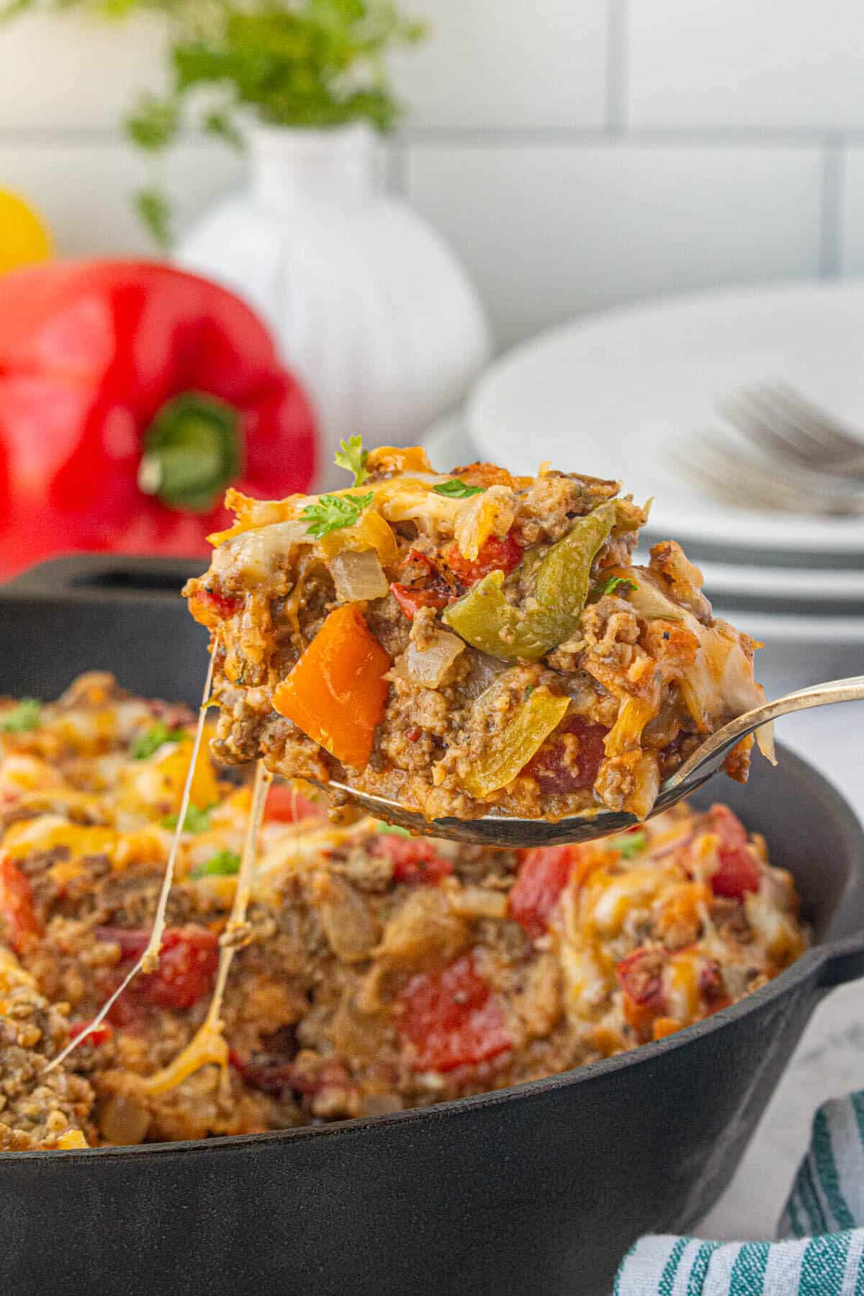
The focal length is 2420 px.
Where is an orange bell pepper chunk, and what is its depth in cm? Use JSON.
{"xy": [338, 687], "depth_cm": 41.8}
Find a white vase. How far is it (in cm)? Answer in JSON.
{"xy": [345, 285], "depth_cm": 81.9}
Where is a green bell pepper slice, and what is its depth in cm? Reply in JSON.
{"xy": [544, 594], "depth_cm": 41.0}
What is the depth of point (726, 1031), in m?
0.401
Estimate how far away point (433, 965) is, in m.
0.498
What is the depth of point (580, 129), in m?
0.896
